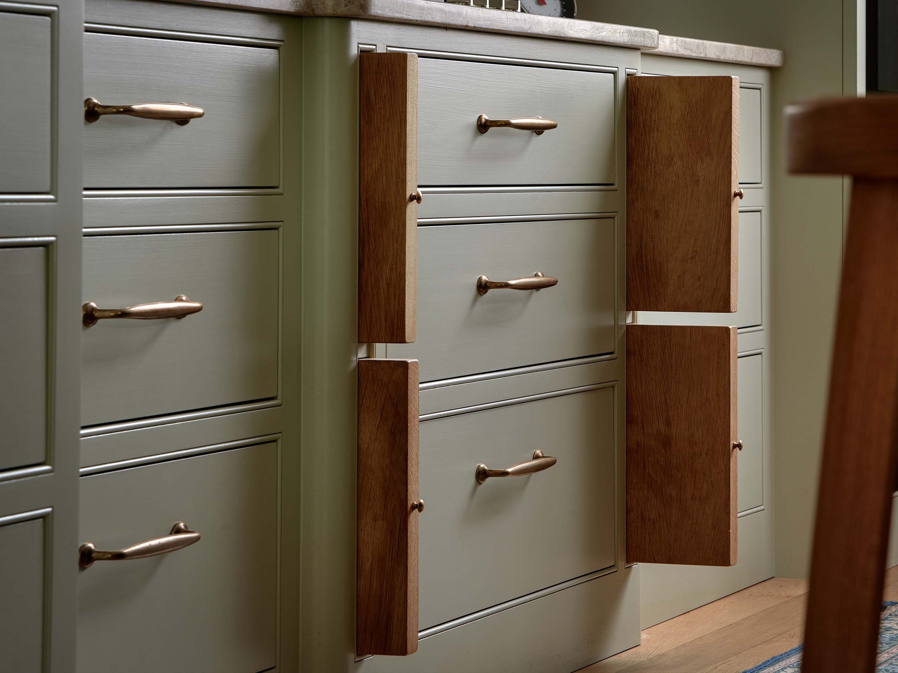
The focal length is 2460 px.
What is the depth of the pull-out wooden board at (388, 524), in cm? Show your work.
Endpoints: (390, 359), (388, 656)
Real size ~ 37.9 cm
Size in pixels = sqrt((390 - 388)**2 + (656 - 359)**2) = 297 px
Distance from the camera = focal length * real size / size in pixels = 2460 * 37.9 / 297 = 313.9 cm
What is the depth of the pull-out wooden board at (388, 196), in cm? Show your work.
Endpoints: (389, 52), (388, 343)
Real size ~ 37.0 cm
Size in pixels = sqrt((389 - 388)**2 + (343 - 52)**2) = 291 px
Distance from the camera = focal length * real size / size in pixels = 2460 * 37.0 / 291 = 312.8 cm
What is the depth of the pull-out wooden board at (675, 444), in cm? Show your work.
Endpoints: (681, 325), (681, 564)
Real size ~ 34.0 cm
Size in pixels = 564 - 325 = 239 px
Distance from the camera = focal length * real size / size in pixels = 2460 * 34.0 / 239 = 350.0 cm
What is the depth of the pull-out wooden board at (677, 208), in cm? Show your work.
Endpoints: (683, 75), (683, 312)
Real size ~ 33.4 cm
Size in pixels = 312 - 75 = 237 px
Distance from the camera = focal length * real size / size in pixels = 2460 * 33.4 / 237 = 346.7 cm
